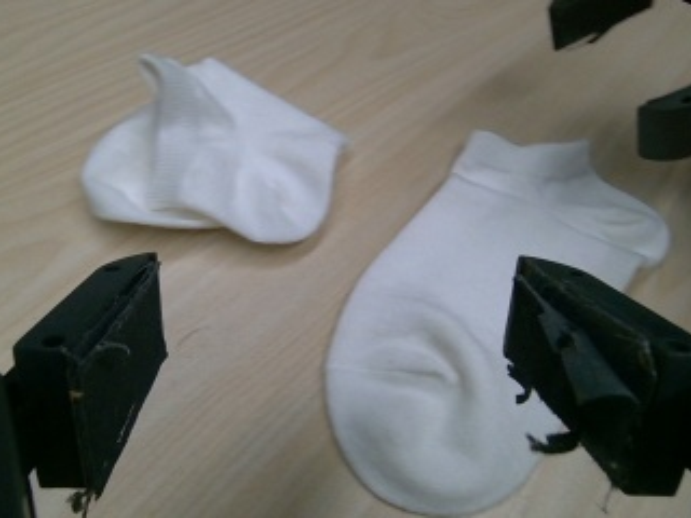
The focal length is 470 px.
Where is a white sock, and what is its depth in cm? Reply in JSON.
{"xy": [219, 158], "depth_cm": 18.2}
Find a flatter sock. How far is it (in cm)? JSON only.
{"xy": [432, 426], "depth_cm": 14.4}
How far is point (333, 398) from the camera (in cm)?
14.4
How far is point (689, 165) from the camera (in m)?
0.249
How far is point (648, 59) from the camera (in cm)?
31.7
